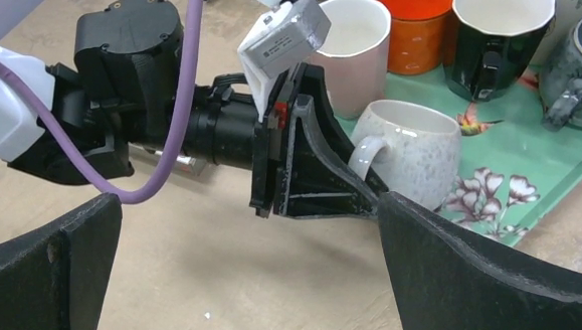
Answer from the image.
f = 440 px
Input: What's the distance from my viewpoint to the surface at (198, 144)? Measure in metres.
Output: 0.313 metres
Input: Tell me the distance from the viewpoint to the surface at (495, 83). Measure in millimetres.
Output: 387 millimetres
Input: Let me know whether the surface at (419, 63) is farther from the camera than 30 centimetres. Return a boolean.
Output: true
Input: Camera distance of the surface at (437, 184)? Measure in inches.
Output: 14.4 inches
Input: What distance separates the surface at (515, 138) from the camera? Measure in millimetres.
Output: 454 millimetres
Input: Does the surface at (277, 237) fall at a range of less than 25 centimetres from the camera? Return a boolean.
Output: false
